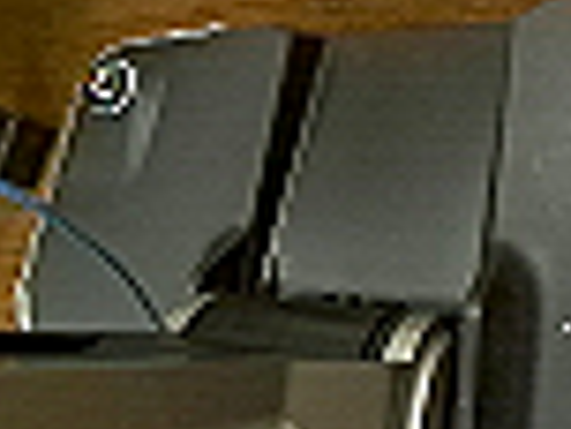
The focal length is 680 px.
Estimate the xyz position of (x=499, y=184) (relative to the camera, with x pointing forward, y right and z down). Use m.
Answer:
(0.437, 0.143, -0.020)

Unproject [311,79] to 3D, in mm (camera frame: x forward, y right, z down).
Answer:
(592, 24, -117)

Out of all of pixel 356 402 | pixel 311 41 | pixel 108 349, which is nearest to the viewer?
pixel 108 349

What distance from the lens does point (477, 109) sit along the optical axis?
1.668 feet

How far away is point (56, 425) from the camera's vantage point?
0.622 feet

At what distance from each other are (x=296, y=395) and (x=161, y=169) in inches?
13.69

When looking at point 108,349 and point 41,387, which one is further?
point 108,349

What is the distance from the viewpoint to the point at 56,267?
0.643 m

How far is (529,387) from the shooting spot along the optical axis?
38.9 centimetres

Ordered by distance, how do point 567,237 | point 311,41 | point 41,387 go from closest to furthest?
1. point 41,387
2. point 567,237
3. point 311,41

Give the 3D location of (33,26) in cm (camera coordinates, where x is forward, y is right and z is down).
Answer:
(103.7, -34.6, -26.6)

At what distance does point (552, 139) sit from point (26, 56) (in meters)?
0.828

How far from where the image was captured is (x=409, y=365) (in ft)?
1.141

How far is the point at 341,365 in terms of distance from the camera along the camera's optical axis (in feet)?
1.033

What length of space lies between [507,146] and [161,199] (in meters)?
0.294

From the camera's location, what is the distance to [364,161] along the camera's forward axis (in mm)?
544

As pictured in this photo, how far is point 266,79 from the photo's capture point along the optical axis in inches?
22.61

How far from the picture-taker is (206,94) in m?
0.604

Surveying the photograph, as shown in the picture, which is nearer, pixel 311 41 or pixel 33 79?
pixel 311 41

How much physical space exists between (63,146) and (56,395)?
1.731 ft

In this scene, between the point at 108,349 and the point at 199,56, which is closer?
the point at 108,349

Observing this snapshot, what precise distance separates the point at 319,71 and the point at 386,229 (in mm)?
169

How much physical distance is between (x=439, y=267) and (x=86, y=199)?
33.3 centimetres
